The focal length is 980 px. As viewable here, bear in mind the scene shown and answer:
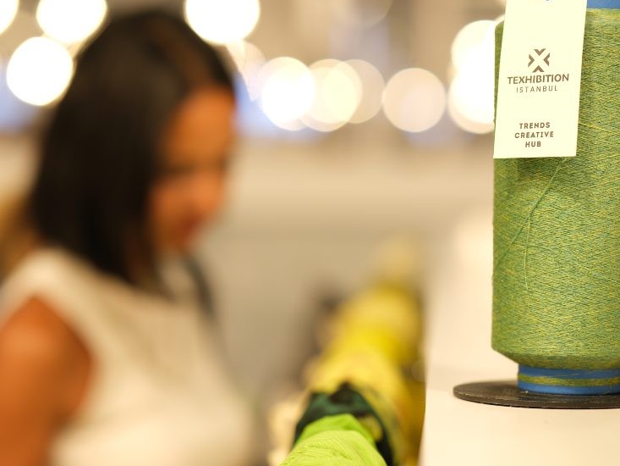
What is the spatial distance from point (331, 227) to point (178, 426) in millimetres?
2129

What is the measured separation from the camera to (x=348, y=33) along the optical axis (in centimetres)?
418

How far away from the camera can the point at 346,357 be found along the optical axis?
1.10 m

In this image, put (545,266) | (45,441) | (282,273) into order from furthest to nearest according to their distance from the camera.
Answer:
(282,273) → (45,441) → (545,266)

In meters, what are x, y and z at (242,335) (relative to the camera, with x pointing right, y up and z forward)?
(-0.28, -0.42, 4.04)

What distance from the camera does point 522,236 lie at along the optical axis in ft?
2.19

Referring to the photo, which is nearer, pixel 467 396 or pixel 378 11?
pixel 467 396

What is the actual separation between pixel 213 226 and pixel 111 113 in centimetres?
210

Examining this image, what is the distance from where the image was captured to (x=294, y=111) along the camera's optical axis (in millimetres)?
4168

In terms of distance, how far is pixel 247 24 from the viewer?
4.18 meters

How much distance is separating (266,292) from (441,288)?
2.69 metres

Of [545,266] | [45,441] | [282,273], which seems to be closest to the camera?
[545,266]

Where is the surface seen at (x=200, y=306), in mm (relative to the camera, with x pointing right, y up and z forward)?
(-276, -184, 2458)

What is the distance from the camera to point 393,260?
9.08ft

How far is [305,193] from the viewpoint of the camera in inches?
158

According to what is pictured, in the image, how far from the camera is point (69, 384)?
1853 millimetres

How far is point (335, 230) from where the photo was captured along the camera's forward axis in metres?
4.02

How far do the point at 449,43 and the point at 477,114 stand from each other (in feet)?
1.05

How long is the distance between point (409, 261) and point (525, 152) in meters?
2.15

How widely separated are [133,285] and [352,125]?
7.40 ft

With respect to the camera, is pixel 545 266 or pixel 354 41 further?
pixel 354 41

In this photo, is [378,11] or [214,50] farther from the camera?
[378,11]

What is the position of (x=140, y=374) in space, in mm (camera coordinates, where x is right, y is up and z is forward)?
(-339, -284, 1961)
